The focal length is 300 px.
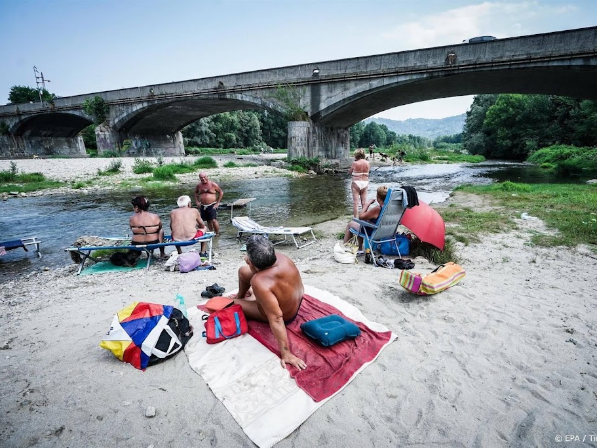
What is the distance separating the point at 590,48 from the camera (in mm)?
14391

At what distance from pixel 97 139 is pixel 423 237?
38.3 metres

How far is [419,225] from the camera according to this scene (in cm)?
502

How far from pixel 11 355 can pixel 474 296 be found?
490 cm

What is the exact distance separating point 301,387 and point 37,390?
6.71ft

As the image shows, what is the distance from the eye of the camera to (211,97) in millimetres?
26698

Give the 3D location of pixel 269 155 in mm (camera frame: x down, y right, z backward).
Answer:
(-8547, -3626, -37839)

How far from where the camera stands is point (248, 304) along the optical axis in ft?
10.3

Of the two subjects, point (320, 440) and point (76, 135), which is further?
point (76, 135)

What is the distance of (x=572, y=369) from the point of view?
2.43 meters

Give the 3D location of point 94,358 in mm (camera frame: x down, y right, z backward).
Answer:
(1200, -1821, -2767)

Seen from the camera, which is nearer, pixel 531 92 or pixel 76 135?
pixel 531 92

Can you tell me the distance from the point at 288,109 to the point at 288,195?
41.8ft

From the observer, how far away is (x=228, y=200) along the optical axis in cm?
1351

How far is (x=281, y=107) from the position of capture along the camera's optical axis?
2461 cm

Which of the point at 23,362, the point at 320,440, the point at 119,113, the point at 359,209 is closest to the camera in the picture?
the point at 320,440

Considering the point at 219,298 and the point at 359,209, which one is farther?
the point at 359,209

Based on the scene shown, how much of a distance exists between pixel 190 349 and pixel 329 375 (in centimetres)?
130

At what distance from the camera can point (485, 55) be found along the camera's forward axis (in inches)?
667

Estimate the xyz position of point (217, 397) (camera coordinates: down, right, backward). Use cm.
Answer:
(132, -62, -233)

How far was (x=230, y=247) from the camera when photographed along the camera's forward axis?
705 centimetres

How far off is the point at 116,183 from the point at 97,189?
4.44ft

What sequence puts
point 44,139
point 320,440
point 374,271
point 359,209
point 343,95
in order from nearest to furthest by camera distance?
1. point 320,440
2. point 374,271
3. point 359,209
4. point 343,95
5. point 44,139
